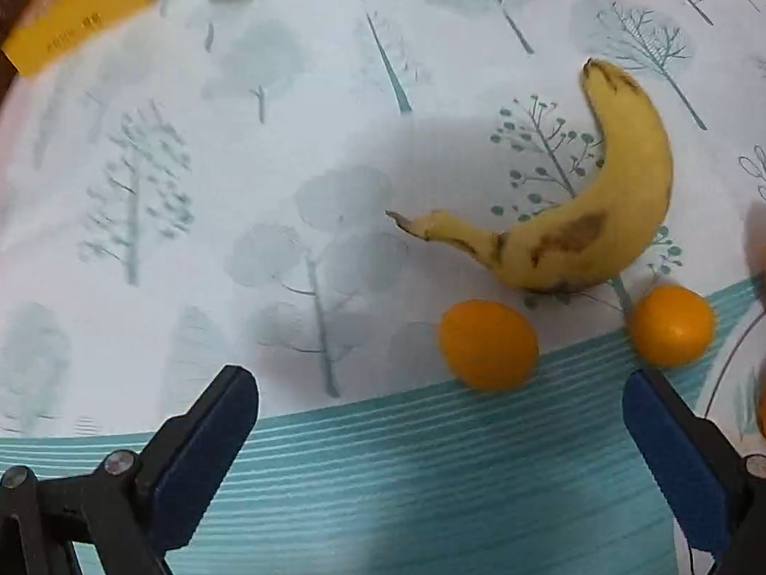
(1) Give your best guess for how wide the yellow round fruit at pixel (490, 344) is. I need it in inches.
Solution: 1.4 inches
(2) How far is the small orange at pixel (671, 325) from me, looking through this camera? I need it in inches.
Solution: 5.6 inches
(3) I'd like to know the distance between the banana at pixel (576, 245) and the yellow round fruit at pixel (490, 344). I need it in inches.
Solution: 1.9 inches
